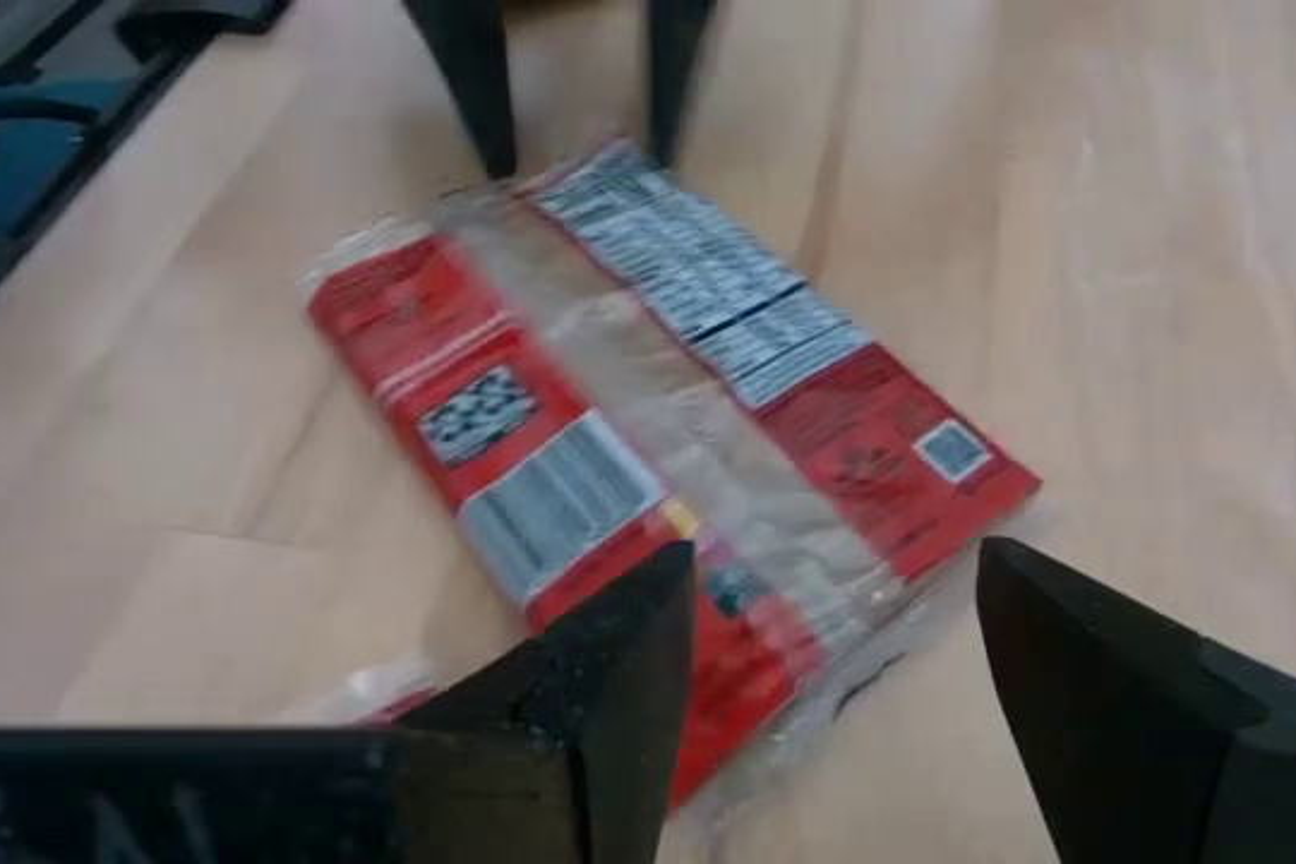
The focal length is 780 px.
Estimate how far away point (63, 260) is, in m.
0.236
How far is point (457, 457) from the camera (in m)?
0.174
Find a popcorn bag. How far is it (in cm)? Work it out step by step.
Pixel: (637, 397)
Edges: (476, 552), (804, 282)
Apparent size = √((804 - 476)² + (552 - 282)²) = 425 px
Actual size ≈ 10.3 cm
Distance = focal length · actual size / apparent size = 780 · 10.3 / 425 = 18.9 cm
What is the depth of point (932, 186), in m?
0.231
